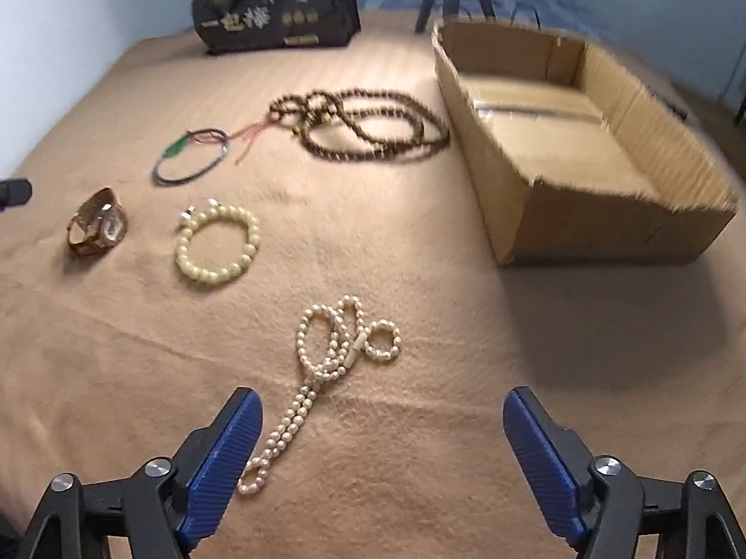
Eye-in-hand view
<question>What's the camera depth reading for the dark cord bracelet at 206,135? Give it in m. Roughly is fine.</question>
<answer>Approximately 0.29m.</answer>
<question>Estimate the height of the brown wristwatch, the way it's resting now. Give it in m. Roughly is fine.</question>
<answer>Approximately 0.02m.</answer>
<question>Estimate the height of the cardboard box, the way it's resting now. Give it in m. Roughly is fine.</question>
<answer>Approximately 0.07m.</answer>
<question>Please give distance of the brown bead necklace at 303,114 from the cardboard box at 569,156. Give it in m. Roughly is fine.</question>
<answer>Approximately 0.22m.</answer>
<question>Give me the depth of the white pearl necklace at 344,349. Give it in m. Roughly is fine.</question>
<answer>Approximately 0.17m.</answer>
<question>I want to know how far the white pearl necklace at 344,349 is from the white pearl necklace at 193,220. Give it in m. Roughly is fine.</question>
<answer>Approximately 0.14m.</answer>
